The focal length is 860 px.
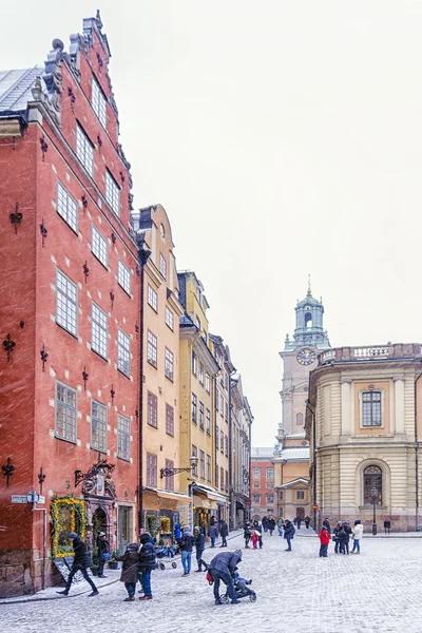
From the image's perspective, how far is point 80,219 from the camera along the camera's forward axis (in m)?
24.9

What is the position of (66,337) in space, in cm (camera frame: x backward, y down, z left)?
(-2314, 55, 388)

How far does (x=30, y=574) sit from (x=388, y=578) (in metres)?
9.68

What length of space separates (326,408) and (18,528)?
41.8 metres

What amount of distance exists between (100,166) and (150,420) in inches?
421

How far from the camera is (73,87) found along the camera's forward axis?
25047mm

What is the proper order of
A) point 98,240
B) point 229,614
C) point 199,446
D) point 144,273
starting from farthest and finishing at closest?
point 199,446 → point 144,273 → point 98,240 → point 229,614

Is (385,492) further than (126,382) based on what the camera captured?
Yes

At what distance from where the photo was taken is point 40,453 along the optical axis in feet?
67.4

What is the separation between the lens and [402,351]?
58.3m

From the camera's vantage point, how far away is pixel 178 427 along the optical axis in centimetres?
4034

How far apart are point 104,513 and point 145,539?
7542 mm

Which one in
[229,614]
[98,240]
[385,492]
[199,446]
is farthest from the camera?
[385,492]

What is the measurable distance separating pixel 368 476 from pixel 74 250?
38.8 m

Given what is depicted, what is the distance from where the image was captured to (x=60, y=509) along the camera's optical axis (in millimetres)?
21875

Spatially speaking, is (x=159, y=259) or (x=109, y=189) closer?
(x=109, y=189)

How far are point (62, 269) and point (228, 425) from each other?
4612cm

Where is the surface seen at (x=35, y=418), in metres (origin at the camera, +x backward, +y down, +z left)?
(-20.28, 2.40, 4.14)

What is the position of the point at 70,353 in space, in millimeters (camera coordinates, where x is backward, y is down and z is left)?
(-23375, 1018, 3829)

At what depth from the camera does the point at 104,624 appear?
1490cm

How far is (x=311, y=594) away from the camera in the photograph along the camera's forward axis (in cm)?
1923

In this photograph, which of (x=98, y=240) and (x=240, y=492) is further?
(x=240, y=492)

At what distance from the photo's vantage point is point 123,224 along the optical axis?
30531 millimetres
